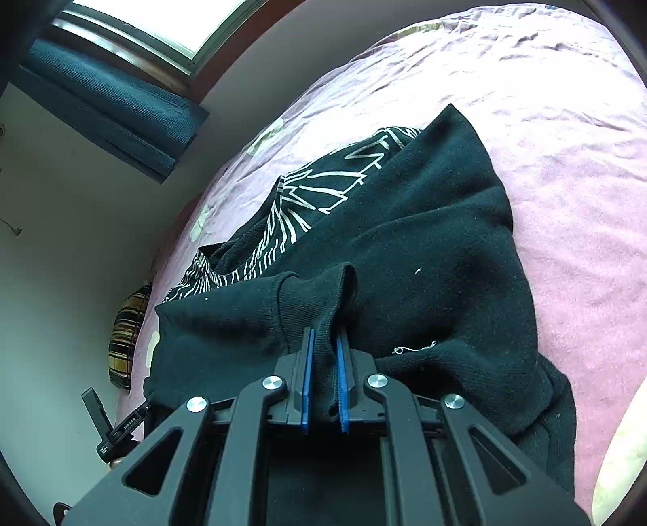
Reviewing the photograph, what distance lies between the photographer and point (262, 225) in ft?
0.90

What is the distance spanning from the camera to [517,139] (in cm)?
11.9

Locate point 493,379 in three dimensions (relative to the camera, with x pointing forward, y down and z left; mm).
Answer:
(63, 35, -54)

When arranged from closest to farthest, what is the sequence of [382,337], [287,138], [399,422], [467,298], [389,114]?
1. [399,422]
2. [467,298]
3. [382,337]
4. [389,114]
5. [287,138]

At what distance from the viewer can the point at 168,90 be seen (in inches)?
19.25

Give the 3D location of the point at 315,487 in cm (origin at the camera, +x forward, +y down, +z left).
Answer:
(10.4, 12.4, 0.6)

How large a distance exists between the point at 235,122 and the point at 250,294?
694mm

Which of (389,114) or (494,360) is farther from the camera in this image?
(389,114)

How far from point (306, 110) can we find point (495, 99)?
1.122 feet

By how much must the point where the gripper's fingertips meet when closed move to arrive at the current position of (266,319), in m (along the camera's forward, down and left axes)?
(0.037, -0.004, 0.043)

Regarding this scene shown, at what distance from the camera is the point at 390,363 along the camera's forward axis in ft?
0.30

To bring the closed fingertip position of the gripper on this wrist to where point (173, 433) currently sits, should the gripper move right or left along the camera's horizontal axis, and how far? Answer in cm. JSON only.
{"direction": "left", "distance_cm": 4.4}

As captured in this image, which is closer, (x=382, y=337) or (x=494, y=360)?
(x=494, y=360)

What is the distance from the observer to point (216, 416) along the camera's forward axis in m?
0.06

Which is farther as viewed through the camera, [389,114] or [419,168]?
[389,114]

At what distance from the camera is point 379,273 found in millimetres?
128

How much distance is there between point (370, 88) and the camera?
28.1 cm

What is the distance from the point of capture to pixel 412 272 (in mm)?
111

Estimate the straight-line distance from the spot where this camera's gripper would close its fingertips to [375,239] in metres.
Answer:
0.06

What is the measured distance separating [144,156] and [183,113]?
16.9 cm

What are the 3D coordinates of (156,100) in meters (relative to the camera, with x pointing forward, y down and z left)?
(0.465, -0.502, 0.496)

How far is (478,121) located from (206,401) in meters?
0.25

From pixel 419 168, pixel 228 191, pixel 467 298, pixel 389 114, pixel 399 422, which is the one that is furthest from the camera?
pixel 228 191

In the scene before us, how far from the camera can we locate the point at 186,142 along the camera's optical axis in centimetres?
56.3

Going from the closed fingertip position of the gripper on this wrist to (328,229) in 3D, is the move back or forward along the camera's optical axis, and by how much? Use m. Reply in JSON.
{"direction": "forward", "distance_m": 0.052}

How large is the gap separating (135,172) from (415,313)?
109.2 cm

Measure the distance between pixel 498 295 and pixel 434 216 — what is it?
5.2 centimetres
